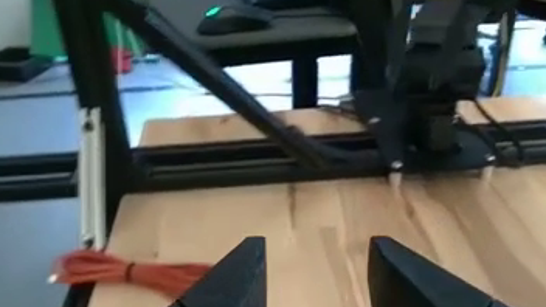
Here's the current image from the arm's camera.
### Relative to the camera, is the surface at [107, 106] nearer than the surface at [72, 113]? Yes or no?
Yes.

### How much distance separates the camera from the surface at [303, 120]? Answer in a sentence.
The surface at [303, 120] has a depth from the camera of 70.6 cm.

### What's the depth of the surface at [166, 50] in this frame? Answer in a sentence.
The surface at [166, 50] has a depth from the camera of 48.9 cm.

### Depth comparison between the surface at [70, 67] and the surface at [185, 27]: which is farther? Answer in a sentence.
Measured from the camera, the farther of the surface at [70, 67] and the surface at [185, 27] is the surface at [185, 27].

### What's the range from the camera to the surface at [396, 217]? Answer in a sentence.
The camera sees the surface at [396, 217] at a depth of 51.0 cm.

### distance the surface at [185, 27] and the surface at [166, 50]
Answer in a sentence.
The distance of the surface at [185, 27] from the surface at [166, 50] is about 40.5 cm.

